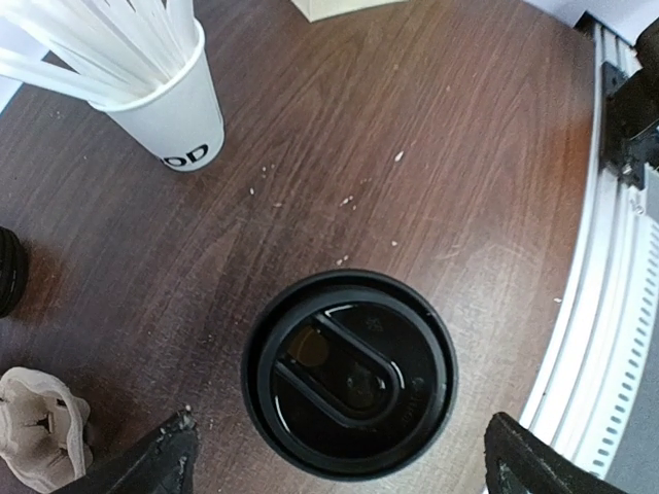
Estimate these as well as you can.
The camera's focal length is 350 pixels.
### Of the surface at x=169, y=345 and the surface at x=308, y=119, which is a longer way from the camera? Reply in plain English.
The surface at x=308, y=119 is deeper.

### Along the viewing direction, how far away is the surface at x=482, y=261? A rough figure will do. Reply in plain English.
It's 26 cm away.

### How far is the surface at x=461, y=139 from me, looking through this camera? A rough figure will do. Reply in plain English.
The camera is 29 cm from the surface at x=461, y=139.

### Which one is more in the foreground, the surface at x=363, y=331 or the surface at x=595, y=380? Reply in plain English.
The surface at x=363, y=331 is nearer.

